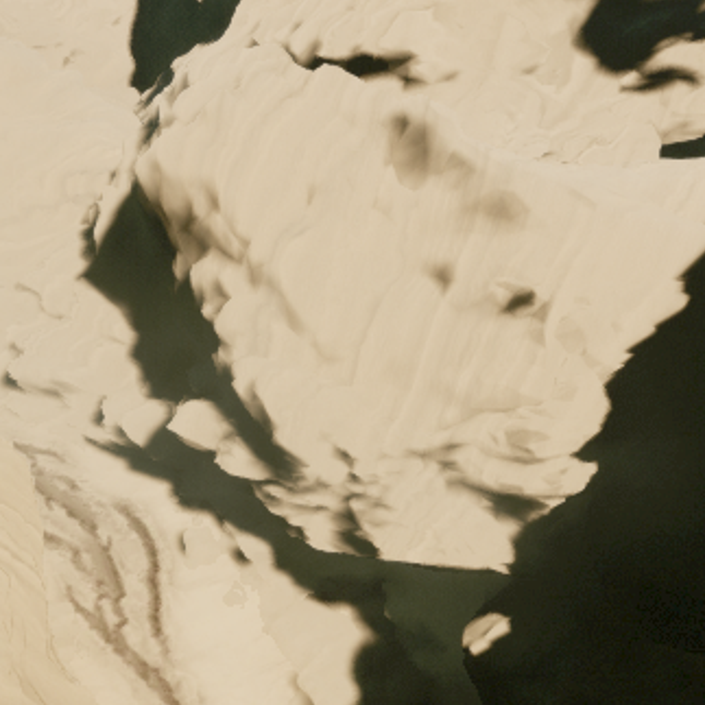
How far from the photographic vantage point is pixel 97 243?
30.1 meters

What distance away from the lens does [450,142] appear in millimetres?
21032

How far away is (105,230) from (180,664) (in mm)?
17224

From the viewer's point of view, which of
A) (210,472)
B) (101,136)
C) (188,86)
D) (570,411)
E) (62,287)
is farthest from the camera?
(101,136)

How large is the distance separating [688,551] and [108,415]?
20.7 m

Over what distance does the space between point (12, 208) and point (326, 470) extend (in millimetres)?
22014

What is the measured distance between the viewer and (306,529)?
1010 inches

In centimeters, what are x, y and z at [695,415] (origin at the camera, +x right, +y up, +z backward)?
(959, -165, -2050)

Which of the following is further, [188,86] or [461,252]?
[188,86]

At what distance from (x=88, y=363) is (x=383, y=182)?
15.6 meters

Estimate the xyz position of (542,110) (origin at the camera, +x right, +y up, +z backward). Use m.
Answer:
(7.71, 10.01, -28.08)

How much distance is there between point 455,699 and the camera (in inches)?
949

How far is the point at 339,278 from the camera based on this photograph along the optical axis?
73.6 feet

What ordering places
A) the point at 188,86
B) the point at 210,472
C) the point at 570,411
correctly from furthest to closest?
1. the point at 210,472
2. the point at 188,86
3. the point at 570,411

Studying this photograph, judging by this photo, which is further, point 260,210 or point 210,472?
point 210,472

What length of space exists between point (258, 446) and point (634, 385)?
12262 mm

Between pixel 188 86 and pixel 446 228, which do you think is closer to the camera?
pixel 446 228

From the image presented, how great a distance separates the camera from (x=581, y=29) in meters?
28.5

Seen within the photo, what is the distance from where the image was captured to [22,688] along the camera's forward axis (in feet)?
39.1

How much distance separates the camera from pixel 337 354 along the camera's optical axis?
23.5m

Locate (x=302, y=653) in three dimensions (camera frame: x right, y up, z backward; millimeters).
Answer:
(-1839, -10322, -25558)

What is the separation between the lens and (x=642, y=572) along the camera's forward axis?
1825 cm

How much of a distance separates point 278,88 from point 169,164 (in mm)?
4622
